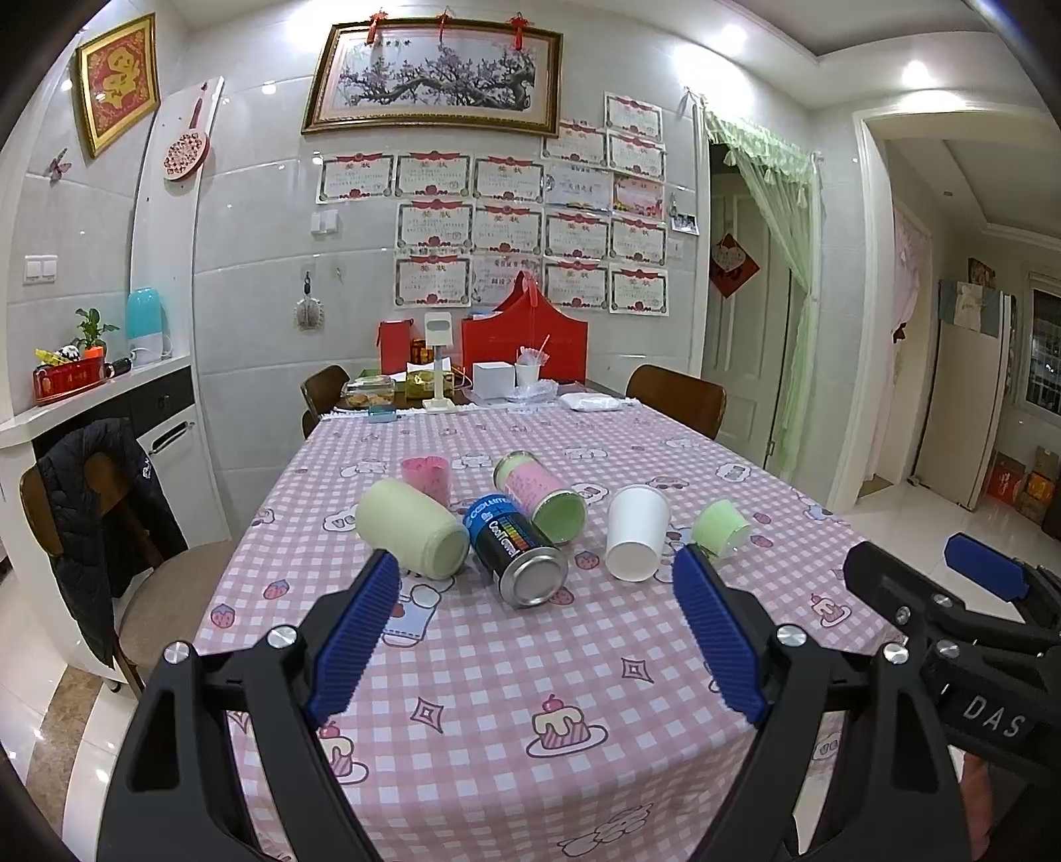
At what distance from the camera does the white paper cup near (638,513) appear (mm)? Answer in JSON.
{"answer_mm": 401}
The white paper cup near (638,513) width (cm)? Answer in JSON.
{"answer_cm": 5.8}
